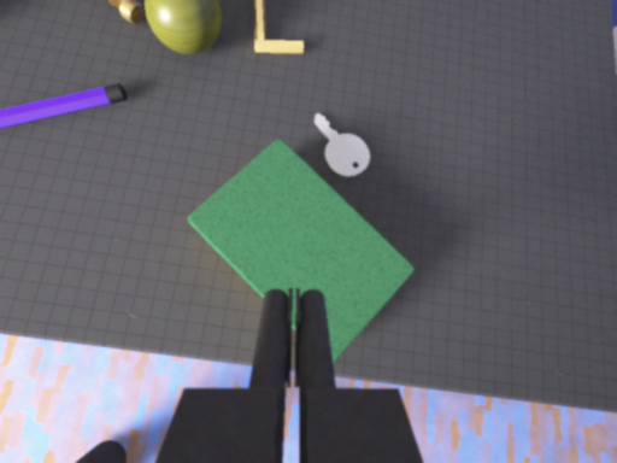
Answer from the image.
(1) From the wrist camera view, how far is the sponge from the fingertips (centimetres)? Leave out the unit.
Solution: 6.3
(2) Relative to the hand, does the key near column 342, row 151 fall on the left or right?
Solution: right
(3) Could you work out how far sideways the hand must move to line up with the pencil (centimetres)? Leave out the unit. Use signs: + is right.
Solution: -12.5
(4) The ball — how far ahead of the fingertips along the approach axis (centimetres)? Leave out the unit.
Solution: 11.9
(5) would 33 centimeters of forward travel leave the gripper short of the hex key near column 262, row 35
Solution: Nope.
(6) how far to strafe and how far to raise or lower to aim at the hex key near column 262, row 35
[centimetres] Leave out the unit. Count right and up as positive.
Solution: -2.0, 9.6
(7) gap between jaw tips and the surface at column 362, row 18 (centimetres)? Leave out the unit.
Solution: 21.1
